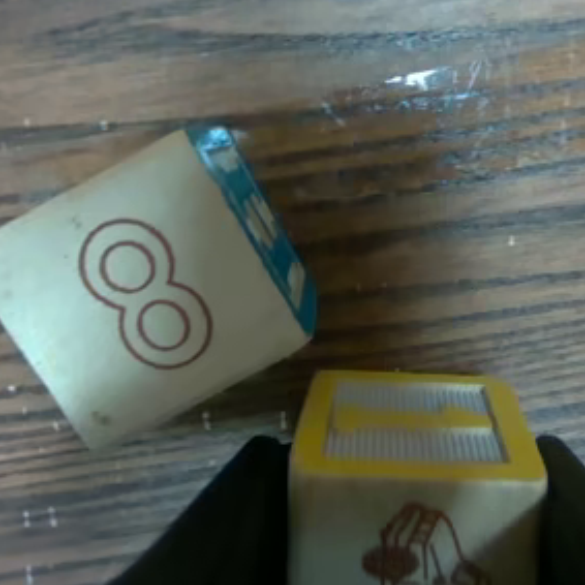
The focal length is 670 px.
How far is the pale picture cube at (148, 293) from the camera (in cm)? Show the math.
Physical size: about 2.9 cm
Edges: (88, 182), (204, 396)
Size in the image = sqrt((204 - 88)^2 + (396 - 182)^2) = 243 px
Depth = focal length * physical size / size in the image = 670 * 2.9 / 243 = 8.0 cm
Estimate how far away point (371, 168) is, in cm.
10.9
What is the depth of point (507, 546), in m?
0.08
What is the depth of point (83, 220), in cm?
7.7
